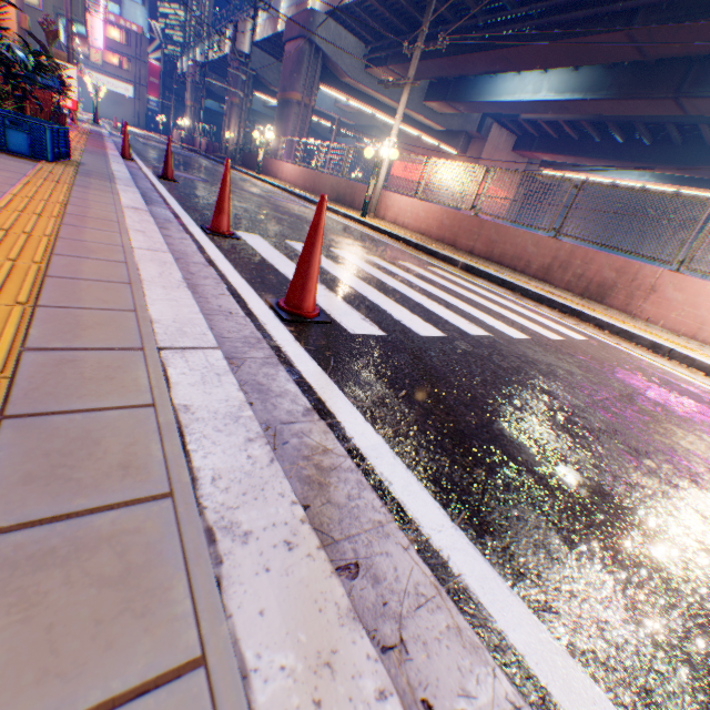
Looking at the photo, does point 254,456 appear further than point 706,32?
No

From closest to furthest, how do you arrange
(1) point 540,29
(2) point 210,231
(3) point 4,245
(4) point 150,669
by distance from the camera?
(4) point 150,669
(3) point 4,245
(2) point 210,231
(1) point 540,29

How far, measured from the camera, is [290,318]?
97.4 inches

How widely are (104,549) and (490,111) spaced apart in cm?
2991

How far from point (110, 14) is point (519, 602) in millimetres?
74342

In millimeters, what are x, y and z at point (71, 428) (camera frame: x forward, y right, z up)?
(891, -711, -185)

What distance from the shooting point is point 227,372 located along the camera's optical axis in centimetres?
132

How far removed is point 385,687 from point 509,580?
680 millimetres

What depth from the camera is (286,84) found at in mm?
23391

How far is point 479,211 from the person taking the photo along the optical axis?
9.79 m

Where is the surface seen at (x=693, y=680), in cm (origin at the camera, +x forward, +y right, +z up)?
(98, 94, -90)

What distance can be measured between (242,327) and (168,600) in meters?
1.69

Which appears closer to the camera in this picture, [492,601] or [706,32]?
[492,601]

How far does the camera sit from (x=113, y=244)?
225 cm

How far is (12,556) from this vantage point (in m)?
0.62

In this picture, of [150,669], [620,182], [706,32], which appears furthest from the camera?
[620,182]

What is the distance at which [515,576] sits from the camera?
1.12 metres

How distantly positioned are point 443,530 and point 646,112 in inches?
954

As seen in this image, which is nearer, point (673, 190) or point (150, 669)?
point (150, 669)

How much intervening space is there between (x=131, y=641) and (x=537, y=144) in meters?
39.0

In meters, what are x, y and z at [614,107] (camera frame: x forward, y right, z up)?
(17.50, 12.77, 12.22)

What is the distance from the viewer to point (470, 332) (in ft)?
11.8

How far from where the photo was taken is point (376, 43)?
859 inches
